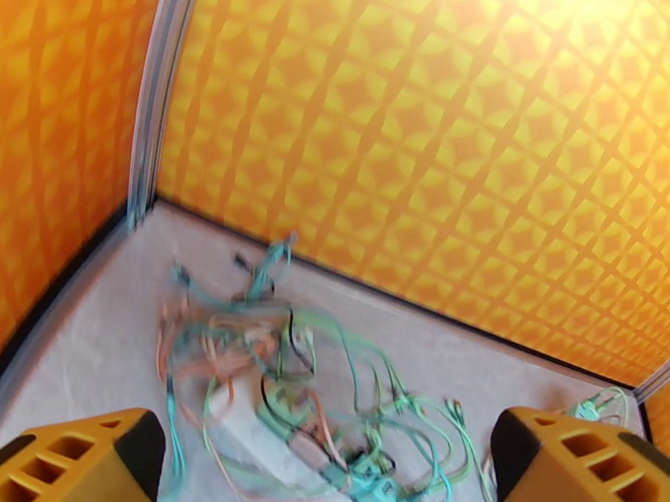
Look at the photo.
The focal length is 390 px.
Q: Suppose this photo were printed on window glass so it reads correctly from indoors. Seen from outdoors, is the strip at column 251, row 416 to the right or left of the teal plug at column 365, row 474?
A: right
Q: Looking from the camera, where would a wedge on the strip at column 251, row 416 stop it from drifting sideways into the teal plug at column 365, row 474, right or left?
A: right
